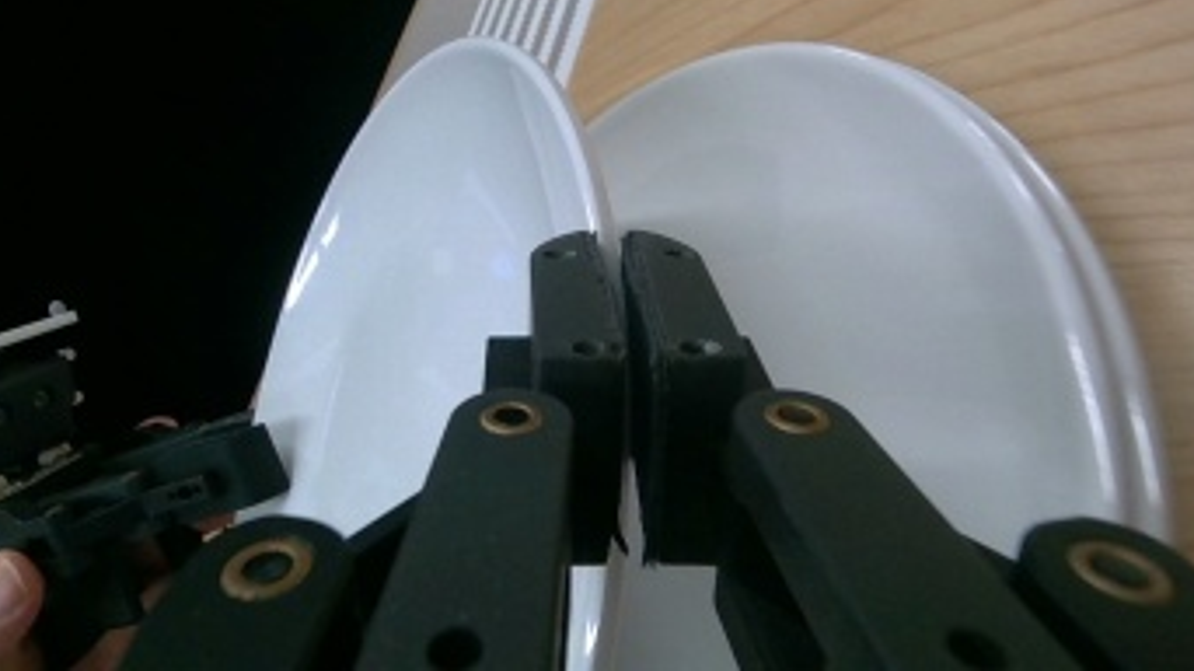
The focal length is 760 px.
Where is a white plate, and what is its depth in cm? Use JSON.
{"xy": [878, 225], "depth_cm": 12.9}
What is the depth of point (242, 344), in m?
1.210
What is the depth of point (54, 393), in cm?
29.0
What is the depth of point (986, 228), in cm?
10.8
